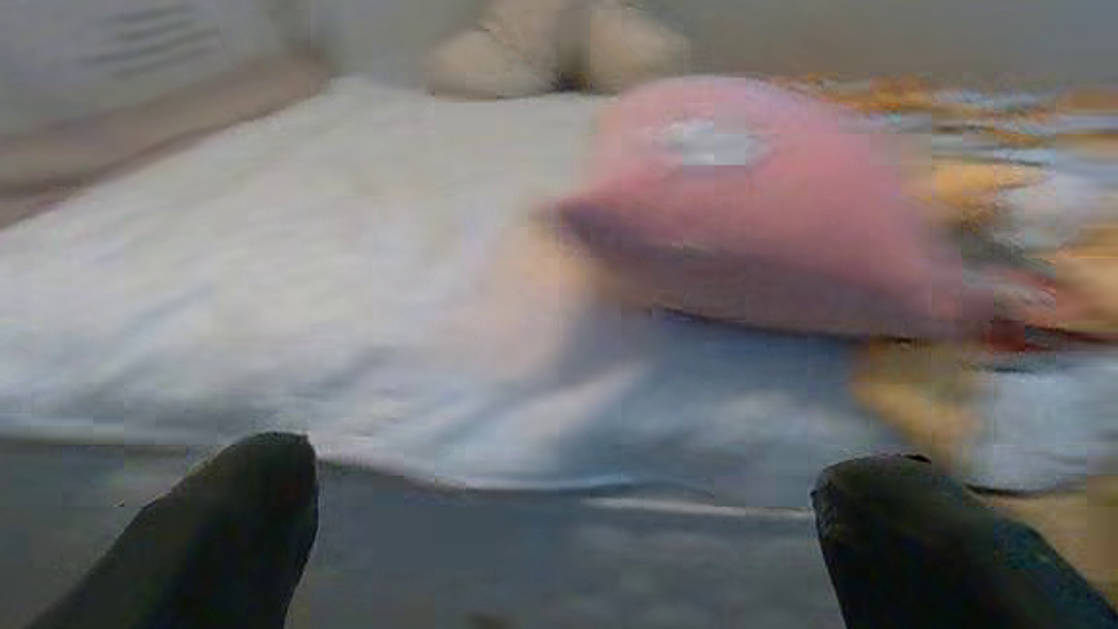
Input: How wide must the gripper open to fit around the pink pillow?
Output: It measures about 0.221 m.
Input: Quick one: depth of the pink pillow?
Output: 0.486 m, roughly.
